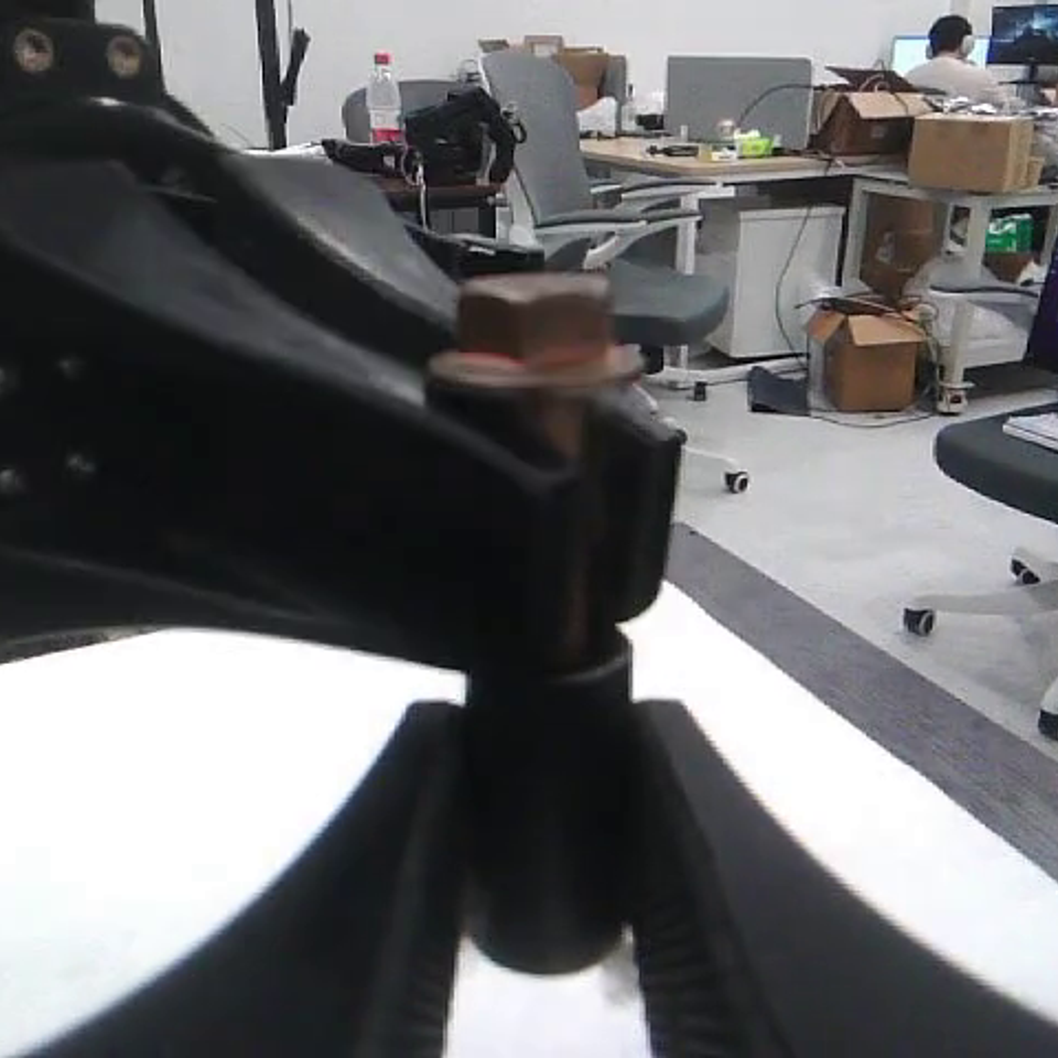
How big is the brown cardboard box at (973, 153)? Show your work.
Actual size: about 32.9 cm
Endpoints: (911, 153), (1030, 153)
Apparent size = 1030 - 911 = 119 px
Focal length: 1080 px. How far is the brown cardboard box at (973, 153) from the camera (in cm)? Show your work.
Distance = focal length * actual size / apparent size = 1080 * 32.9 / 119 = 298.6 cm
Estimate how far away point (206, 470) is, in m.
0.115
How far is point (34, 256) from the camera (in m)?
0.115
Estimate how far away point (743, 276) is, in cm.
354.7
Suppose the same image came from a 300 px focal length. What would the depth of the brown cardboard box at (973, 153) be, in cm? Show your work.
Distance = focal length * actual size / apparent size = 300 * 32.9 / 119 = 82.9 cm
